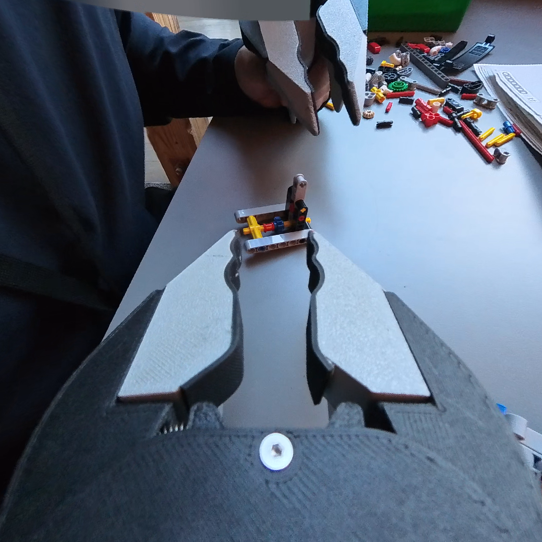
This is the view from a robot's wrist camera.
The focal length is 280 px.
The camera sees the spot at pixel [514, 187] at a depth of 8.9 inches.
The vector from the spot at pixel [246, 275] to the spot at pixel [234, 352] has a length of 5.3 inches.
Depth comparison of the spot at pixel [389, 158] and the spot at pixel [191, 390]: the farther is the spot at pixel [389, 158].
